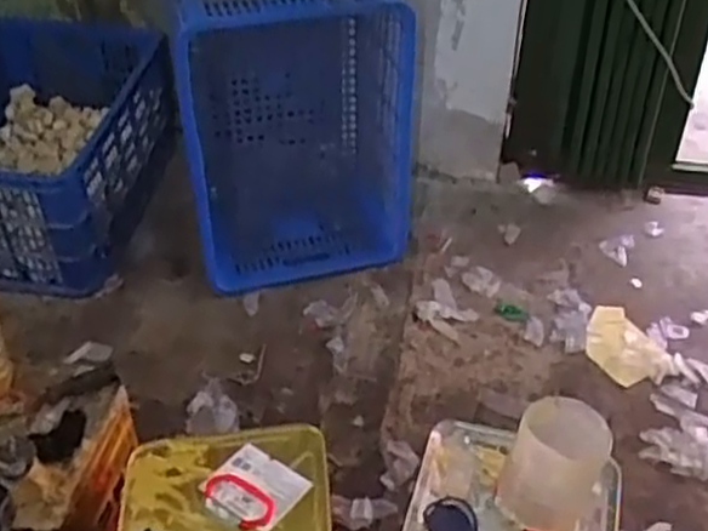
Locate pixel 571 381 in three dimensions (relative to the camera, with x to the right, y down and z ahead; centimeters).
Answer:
(43.0, 22.9, 169.6)

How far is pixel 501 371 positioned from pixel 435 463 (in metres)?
0.612

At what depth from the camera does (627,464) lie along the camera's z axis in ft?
4.963

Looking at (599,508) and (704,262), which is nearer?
(599,508)

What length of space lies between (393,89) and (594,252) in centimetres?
67.5

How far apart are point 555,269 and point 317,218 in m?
0.546

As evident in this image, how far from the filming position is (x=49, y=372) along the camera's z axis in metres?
1.194

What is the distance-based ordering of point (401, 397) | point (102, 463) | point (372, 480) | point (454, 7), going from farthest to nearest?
point (454, 7) > point (401, 397) > point (372, 480) > point (102, 463)

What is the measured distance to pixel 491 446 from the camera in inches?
43.81

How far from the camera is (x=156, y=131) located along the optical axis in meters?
1.997

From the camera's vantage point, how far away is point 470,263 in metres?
1.898

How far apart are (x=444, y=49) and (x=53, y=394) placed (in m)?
1.122

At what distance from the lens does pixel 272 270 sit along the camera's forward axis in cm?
185.9

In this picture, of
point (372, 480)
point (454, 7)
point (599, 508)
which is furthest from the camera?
point (454, 7)

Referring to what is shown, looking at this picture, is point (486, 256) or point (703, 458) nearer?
point (703, 458)

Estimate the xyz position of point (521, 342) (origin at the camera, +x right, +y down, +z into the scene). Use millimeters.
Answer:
(339, 155, 1734)

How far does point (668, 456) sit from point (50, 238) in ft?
4.048

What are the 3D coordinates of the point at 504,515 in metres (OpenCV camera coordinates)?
(0.177, 0.292, 1.011)

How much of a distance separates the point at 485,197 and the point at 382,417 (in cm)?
81.8

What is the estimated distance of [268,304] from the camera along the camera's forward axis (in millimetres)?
1769

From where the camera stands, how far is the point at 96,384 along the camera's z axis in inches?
46.53

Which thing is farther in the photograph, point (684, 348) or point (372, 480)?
point (684, 348)

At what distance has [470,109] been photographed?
199.3 centimetres
